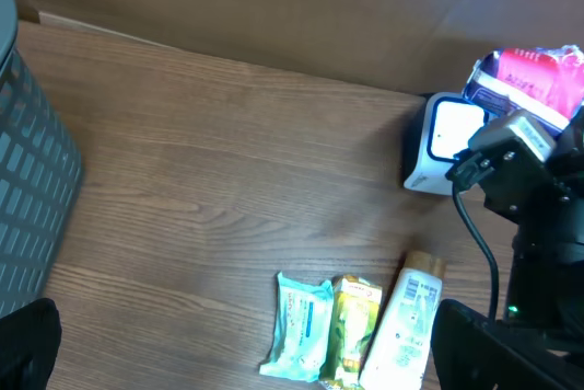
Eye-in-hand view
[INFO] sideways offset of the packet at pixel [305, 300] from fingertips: 3.3 in to the right.
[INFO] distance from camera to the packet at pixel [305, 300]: 17.6 in.
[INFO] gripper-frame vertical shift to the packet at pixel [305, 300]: 9.6 in down.
